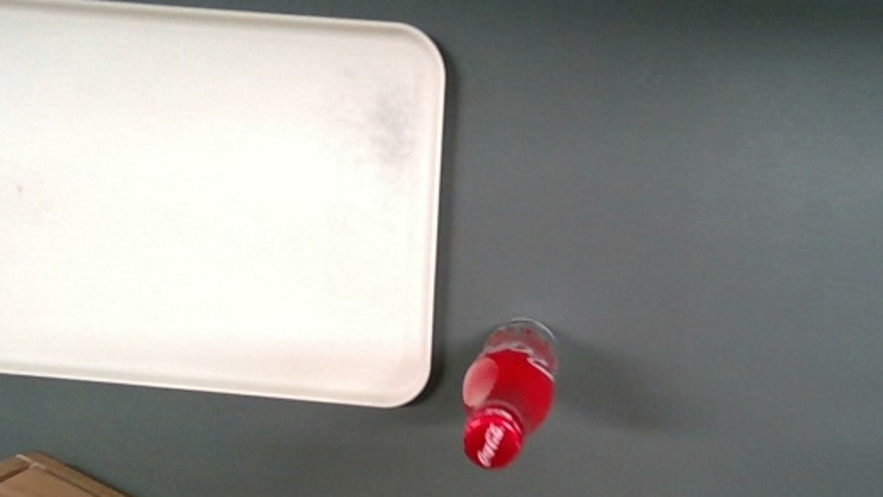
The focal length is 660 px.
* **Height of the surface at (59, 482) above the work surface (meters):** 0.02
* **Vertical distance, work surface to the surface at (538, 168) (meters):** 0.00
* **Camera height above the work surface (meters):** 0.46
